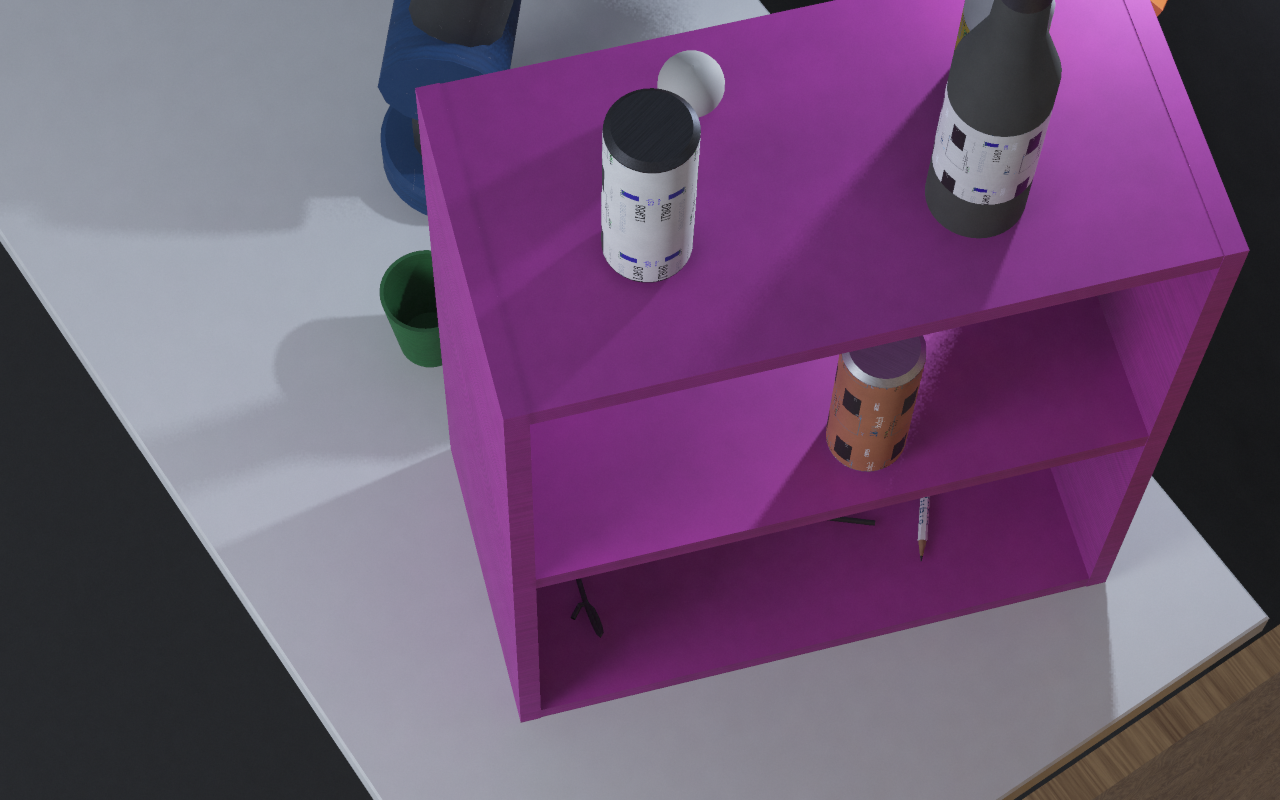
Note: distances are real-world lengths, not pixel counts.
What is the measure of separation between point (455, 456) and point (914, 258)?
1.864 ft

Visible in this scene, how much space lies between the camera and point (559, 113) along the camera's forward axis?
1.720 meters

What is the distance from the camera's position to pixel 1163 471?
291.0 centimetres

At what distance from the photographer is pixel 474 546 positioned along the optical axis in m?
2.155

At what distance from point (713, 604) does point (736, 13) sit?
52.4 cm

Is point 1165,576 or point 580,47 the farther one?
point 580,47

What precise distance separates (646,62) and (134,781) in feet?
4.905

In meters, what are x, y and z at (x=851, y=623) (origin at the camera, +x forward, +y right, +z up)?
(2.118, 0.155, -0.163)

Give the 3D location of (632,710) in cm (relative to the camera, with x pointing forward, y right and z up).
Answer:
(210.2, -0.5, -22.5)

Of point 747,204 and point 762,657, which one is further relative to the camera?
point 762,657

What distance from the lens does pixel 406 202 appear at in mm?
2274

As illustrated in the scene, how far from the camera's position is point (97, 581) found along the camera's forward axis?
10.160 feet

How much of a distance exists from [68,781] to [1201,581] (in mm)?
1343

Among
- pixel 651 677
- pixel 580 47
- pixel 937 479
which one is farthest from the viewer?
pixel 580 47

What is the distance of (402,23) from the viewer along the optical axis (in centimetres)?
210.6

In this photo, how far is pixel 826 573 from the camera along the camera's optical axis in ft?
7.002

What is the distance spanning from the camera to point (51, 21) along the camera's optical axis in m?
2.347

